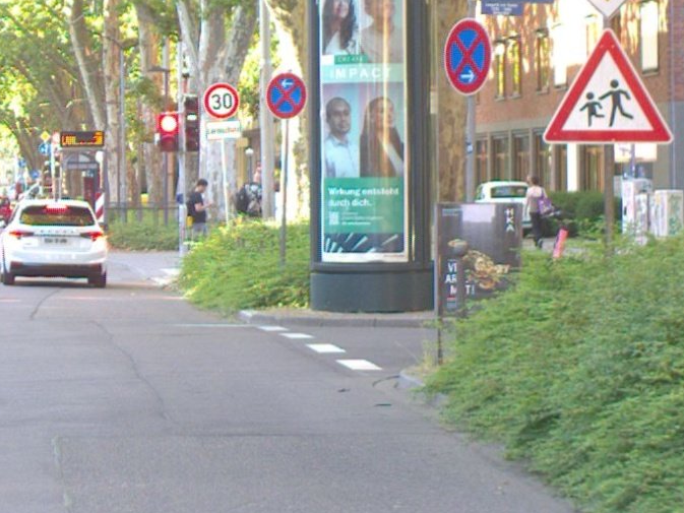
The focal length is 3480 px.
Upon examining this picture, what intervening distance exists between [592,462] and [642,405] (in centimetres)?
46

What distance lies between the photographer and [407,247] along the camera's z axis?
131 ft

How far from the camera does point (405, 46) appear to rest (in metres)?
40.0

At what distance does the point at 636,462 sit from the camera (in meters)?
17.0

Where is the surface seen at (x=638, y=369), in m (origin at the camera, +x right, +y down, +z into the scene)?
(1.47, 0.56, 17.47)

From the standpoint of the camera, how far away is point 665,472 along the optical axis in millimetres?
16246

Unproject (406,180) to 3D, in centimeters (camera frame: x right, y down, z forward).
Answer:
(73, -87, 3998)

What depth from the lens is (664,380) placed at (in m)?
17.4

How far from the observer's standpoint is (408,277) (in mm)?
40035

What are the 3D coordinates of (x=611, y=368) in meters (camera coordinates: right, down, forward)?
(1.34, 0.56, 17.49)

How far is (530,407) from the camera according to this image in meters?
20.1

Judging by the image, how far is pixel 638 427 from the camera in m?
16.9

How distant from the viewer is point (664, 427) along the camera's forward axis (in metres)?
16.5

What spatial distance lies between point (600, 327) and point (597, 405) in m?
2.17
